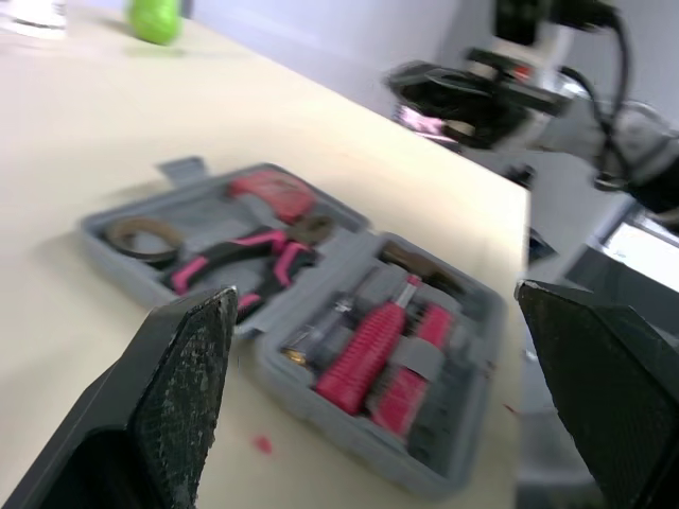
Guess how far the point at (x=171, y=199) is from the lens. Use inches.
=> About 11.1 inches
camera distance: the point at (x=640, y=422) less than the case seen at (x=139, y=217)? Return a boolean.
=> True
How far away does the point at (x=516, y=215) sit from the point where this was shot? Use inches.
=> About 22.6 inches
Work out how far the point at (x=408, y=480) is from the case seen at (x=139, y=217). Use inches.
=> About 8.2 inches
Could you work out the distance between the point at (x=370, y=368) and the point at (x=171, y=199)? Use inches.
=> About 6.9 inches
